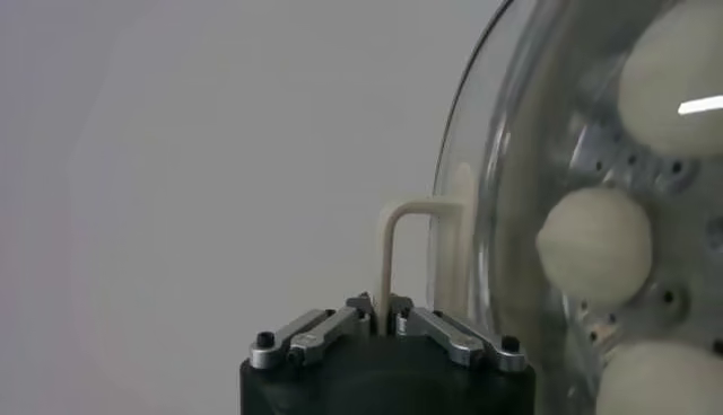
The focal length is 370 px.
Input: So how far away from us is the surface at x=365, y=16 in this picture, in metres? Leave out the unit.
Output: 0.496
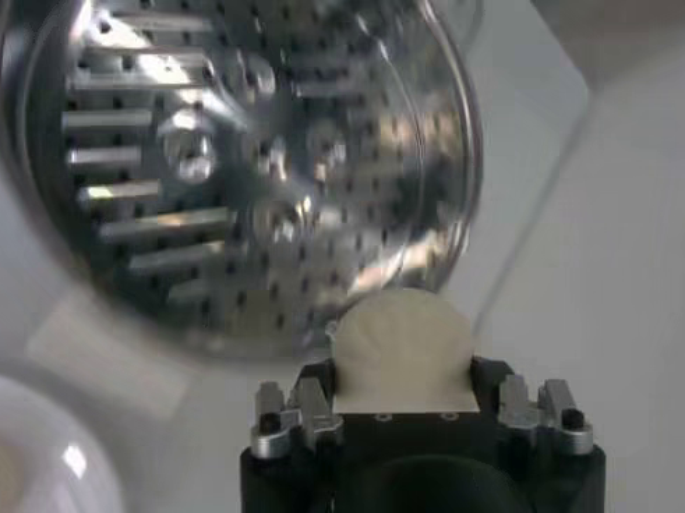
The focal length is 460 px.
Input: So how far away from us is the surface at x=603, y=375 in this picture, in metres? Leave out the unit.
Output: 0.445
